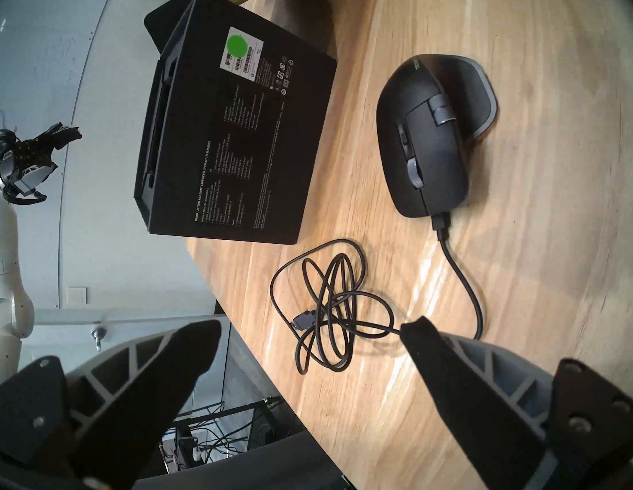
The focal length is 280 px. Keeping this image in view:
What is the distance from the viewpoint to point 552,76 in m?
0.136

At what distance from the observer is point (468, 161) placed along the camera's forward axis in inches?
7.04

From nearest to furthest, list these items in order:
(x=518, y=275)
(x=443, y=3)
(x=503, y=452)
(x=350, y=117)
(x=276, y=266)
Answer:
(x=503, y=452) → (x=518, y=275) → (x=443, y=3) → (x=350, y=117) → (x=276, y=266)

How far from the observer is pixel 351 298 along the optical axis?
250mm

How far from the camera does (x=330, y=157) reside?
0.938 feet

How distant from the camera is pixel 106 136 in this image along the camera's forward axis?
1.550 meters

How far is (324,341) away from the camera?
0.274 m

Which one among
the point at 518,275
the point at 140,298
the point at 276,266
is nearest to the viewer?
the point at 518,275

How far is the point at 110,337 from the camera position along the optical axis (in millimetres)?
1700

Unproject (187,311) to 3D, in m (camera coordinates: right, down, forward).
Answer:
(-1.031, 0.526, 2.130)

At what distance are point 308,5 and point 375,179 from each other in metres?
0.296

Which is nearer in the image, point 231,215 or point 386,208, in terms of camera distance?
point 386,208

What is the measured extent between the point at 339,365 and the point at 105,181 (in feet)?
6.537

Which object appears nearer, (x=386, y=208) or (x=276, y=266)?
(x=386, y=208)

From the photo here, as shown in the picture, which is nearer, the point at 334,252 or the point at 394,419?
the point at 394,419

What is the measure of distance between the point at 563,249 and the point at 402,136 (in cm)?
11.4

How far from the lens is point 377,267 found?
0.755 feet

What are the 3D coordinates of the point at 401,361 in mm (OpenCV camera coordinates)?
(65, 89, 206)

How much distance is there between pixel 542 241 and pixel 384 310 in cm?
12.0

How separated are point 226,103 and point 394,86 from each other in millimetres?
140

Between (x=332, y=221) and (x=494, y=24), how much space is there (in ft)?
0.671

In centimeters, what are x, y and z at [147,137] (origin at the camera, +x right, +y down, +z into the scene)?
(-23.7, -15.2, 36.1)

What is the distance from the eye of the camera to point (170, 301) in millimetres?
2030
